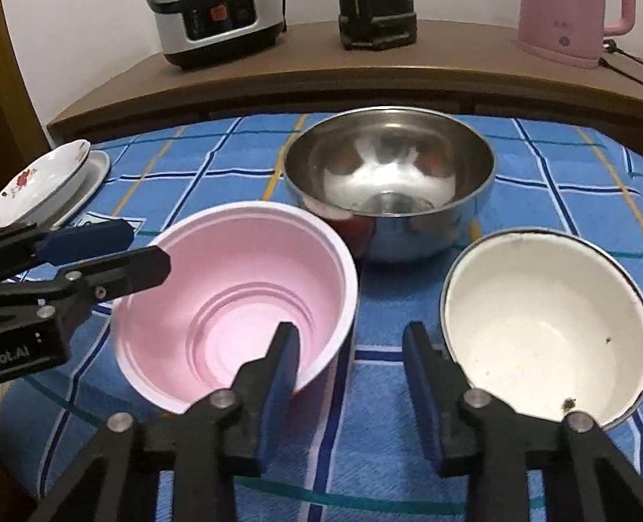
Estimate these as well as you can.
Looking at the surface at 352,513 and the surface at 419,221, the camera sits closer to the surface at 352,513.
Checking the surface at 323,307 against the surface at 527,104, the farther from the camera turns out to be the surface at 527,104.
Taking depth into account, the surface at 527,104 and the surface at 419,221 are 32.4 cm apart.
Depth-wise, of the surface at 459,226 and the surface at 215,16, the nearer is the surface at 459,226.
In this image, the depth of the surface at 563,421 is roughly 6.5 cm.
